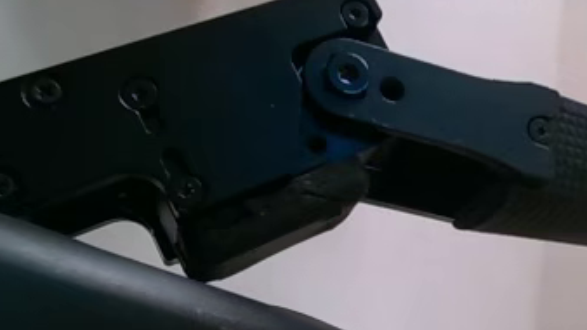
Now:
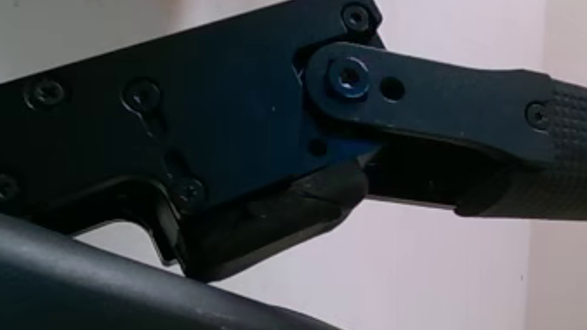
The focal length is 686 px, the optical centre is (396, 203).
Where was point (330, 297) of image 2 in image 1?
[338, 315]
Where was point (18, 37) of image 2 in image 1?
[29, 26]
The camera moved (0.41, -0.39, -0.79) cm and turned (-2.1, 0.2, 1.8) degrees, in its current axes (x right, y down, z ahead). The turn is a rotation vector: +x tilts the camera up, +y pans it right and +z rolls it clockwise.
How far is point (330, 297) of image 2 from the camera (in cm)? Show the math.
In image 1: (338, 315)
Lens distortion: small
Corrected for the turn = (338, 315) rotated by (2.1, -0.2, -1.8) degrees = (339, 291)
Parallax in x = 339 − 330 = 9 px, too small to triangulate
Depth ≈ 29.0 cm
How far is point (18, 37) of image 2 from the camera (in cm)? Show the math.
In image 1: (29, 26)
Lens distortion: small
Corrected for the turn = (29, 26) rotated by (2.1, -0.2, -1.8) degrees = (16, 10)
Parallax in y = 10 − 37 = -27 px
Pixels from centre = 10 − 203 = -193 px
Depth = (focal length × move down − pixels from centre × move ahead) / parallax = (686 × (-0.39) − (-193) × (-0.79)) / (-27) = (-267.54 − 152.47) / (-27) = -420.01 / (-27) = 15.6 cm
